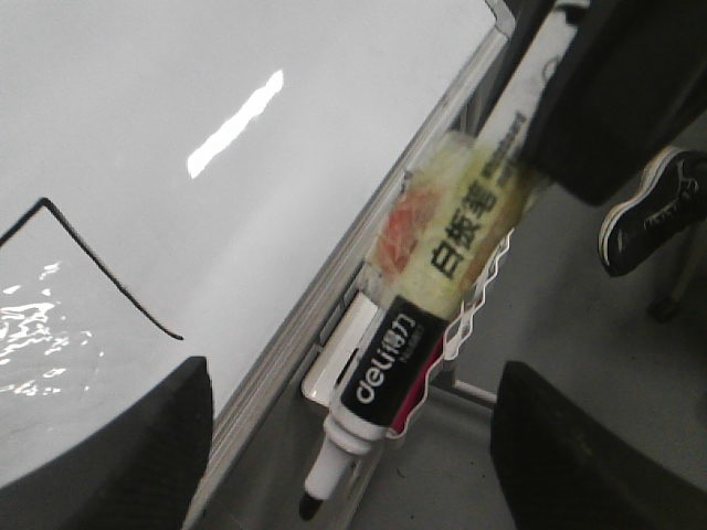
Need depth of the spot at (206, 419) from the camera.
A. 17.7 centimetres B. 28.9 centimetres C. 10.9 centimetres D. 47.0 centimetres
C. 10.9 centimetres
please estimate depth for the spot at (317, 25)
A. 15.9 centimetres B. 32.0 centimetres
B. 32.0 centimetres
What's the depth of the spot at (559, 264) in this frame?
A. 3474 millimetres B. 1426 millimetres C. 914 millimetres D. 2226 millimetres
B. 1426 millimetres
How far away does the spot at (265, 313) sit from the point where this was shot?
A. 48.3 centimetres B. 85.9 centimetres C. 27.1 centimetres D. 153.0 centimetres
C. 27.1 centimetres
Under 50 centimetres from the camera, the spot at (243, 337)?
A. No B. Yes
B. Yes
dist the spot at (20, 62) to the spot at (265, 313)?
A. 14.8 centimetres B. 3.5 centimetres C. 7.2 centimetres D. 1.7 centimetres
A. 14.8 centimetres
